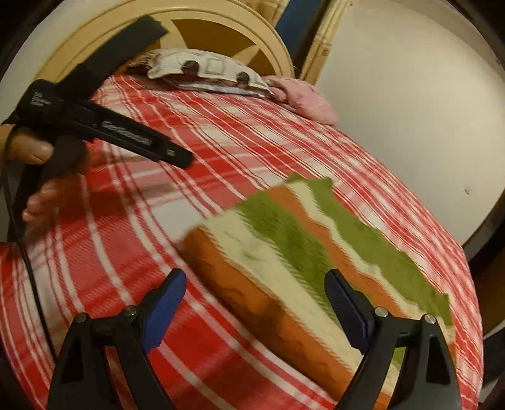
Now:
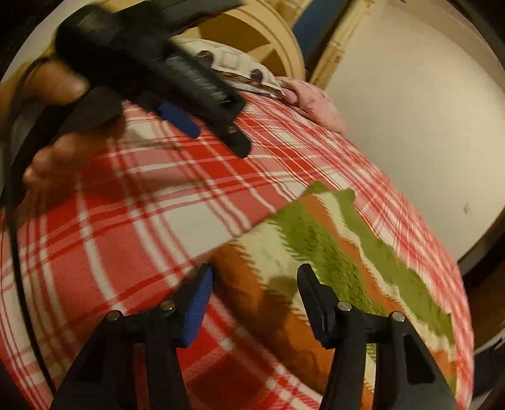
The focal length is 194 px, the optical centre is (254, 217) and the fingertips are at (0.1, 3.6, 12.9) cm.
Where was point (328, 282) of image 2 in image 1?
[289, 257]
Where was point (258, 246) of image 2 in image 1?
[220, 227]
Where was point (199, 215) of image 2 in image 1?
[180, 208]
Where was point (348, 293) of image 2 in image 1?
[313, 269]
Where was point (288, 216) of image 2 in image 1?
[251, 203]
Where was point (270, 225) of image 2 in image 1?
[233, 210]
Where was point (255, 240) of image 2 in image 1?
[218, 222]
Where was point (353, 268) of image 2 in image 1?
[318, 246]
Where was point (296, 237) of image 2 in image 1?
[259, 220]
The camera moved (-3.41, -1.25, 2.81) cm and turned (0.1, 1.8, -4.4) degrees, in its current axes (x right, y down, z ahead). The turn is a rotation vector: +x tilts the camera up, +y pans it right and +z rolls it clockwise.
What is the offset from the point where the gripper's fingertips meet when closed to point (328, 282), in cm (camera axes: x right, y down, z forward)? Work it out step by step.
Same point in image 1: (289, 257)
Lens distortion: too large to triangulate
Depth ≈ 13.8 cm
Right of the camera ≈ 5.8 cm
Down from the camera ≈ 5.0 cm
From the fingertips = (right, down, depth) - fingertips = (5.8, 5.0, 13.8) - (0.1, 3.6, 12.9) = (5.7, 1.4, 0.9) cm
Between the fingers? no
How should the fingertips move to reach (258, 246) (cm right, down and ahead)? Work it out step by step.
Same point in image 1: (220, 227)
Lens distortion: small
Without the rotation = (220, 227) rotated by (-0.1, -1.8, 4.4) degrees = (213, 225)
Parallax in x = 213 - 258 = -45 px
Pixels from centre = 213 - 254 = -41 px
Depth = (focal length * move right - pixels from centre * move ahead) / parallax = (194 * (-3.41) - (-41) * 2.81) / (-45) = (-661.54 - (-115.21)) / (-45) = -546.33 / (-45) = 12.1 cm
Right of the camera = (x - centre x) * depth / focal length = (258 - 254) * 12.1 / 194 = 0.2 cm
Down from the camera = (y - centre y) * depth / focal length = (246 - 217) * 12.1 / 194 = 1.8 cm
From the fingertips = (right, down, depth) - fingertips = (0.2, 1.8, 12.1) - (0.1, 3.6, 12.9) = (0.1, -1.8, -0.8) cm
Between the fingers? no
